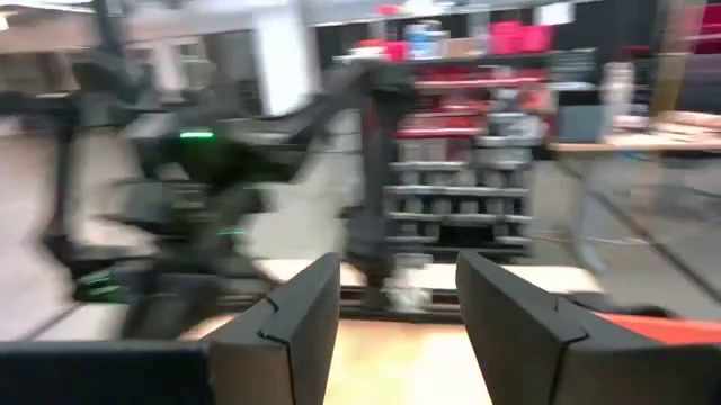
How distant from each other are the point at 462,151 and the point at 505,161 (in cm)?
23.8

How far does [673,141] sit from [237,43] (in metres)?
4.788

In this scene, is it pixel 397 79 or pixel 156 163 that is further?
pixel 397 79

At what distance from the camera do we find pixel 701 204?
8.506ft

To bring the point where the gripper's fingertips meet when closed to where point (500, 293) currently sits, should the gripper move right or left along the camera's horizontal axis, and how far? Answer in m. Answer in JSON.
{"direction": "right", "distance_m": 0.019}

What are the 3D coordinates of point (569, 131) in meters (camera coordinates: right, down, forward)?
(1.056, -0.378, 1.844)

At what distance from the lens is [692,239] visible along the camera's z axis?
7.468 feet

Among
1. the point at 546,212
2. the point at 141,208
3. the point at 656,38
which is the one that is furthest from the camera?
the point at 656,38

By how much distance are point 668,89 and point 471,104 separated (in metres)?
1.409

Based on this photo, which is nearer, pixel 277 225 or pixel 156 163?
pixel 156 163

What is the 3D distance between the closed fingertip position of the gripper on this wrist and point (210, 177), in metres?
0.274

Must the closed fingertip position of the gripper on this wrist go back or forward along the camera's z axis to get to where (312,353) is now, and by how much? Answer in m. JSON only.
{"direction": "back", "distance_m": 0.037}

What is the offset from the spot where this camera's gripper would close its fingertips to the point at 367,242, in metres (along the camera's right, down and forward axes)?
(-0.001, 0.039, 0.458)

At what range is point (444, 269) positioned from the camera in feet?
2.391

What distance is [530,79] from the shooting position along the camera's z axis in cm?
187.6

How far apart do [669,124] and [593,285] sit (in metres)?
1.926

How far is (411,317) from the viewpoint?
0.602 m

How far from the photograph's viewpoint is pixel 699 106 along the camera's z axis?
2.459 metres

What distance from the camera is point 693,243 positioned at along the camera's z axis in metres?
2.235

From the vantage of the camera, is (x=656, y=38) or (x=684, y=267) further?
(x=656, y=38)

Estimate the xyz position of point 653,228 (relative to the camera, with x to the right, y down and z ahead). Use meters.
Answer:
(1.965, 0.158, 2.431)

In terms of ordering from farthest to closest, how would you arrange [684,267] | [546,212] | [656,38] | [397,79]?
[656,38] → [546,212] → [684,267] → [397,79]

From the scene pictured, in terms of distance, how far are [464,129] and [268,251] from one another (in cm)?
156.3

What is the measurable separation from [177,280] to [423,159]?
1.940 meters

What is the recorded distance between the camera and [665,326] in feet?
0.915

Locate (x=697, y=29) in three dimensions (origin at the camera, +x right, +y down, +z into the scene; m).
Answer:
(3.184, -1.665, 3.440)

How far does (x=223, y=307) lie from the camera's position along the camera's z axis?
303mm
